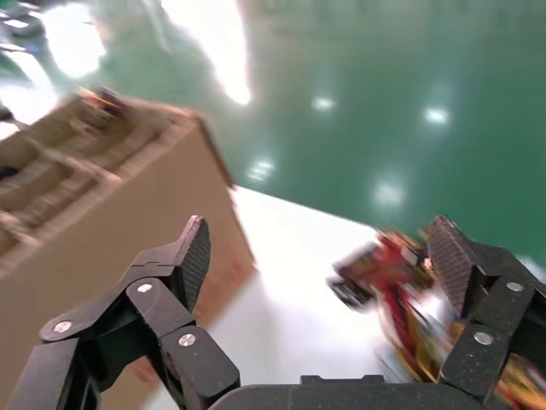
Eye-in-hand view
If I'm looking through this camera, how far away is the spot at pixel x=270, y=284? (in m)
0.575
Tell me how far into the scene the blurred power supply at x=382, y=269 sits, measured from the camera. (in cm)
29.7
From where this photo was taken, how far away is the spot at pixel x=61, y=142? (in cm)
55.2
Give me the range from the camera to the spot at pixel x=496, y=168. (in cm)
105.6
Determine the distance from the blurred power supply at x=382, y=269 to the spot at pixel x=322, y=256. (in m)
0.294
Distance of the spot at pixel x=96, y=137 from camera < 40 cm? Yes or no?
no
